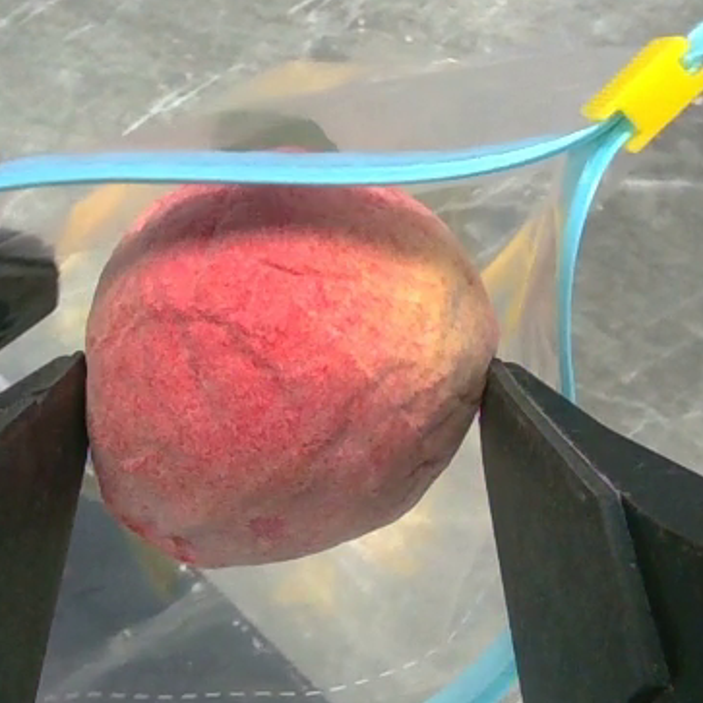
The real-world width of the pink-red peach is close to 6.3 centimetres.
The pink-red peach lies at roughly 12.3 centimetres from the camera.
